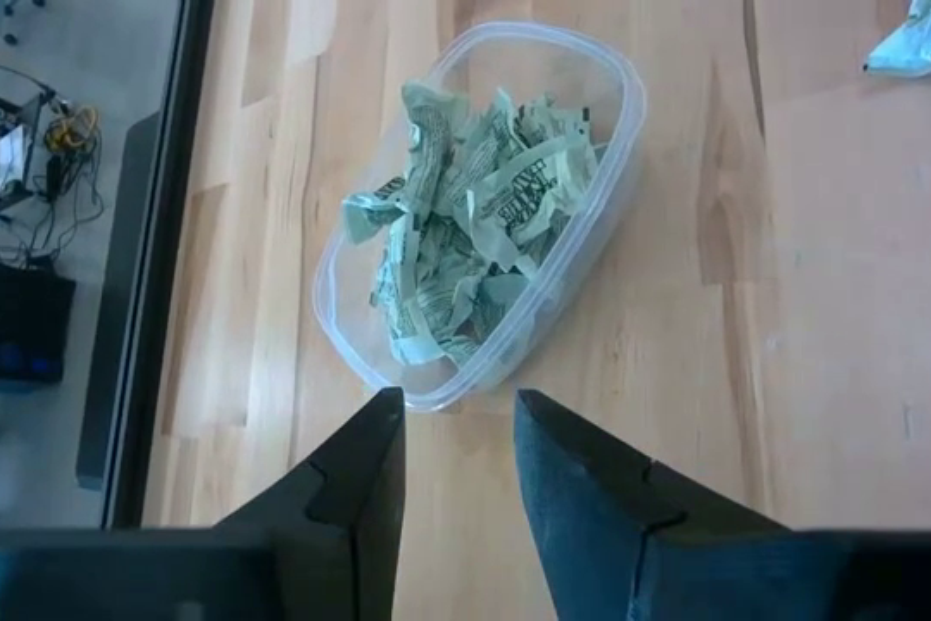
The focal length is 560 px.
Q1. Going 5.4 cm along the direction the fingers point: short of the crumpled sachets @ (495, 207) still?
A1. yes

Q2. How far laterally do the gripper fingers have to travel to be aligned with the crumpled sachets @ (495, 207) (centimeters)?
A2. 2.1 cm right

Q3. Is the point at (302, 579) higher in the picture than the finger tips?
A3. no

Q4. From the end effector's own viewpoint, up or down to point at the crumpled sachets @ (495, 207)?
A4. up

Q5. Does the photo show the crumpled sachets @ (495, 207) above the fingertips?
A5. yes

